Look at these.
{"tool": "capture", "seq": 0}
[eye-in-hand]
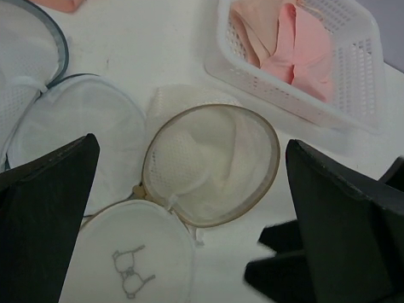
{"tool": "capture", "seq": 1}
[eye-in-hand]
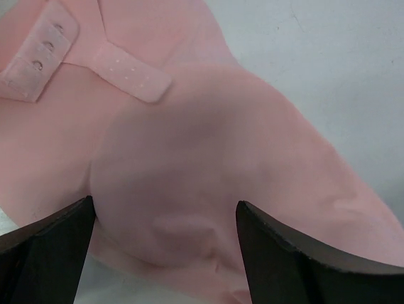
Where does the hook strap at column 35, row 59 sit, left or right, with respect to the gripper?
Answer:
Left.
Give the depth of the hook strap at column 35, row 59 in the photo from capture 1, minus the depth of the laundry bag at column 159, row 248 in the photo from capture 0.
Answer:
-269mm.
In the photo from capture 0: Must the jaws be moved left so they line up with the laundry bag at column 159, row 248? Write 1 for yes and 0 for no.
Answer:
1
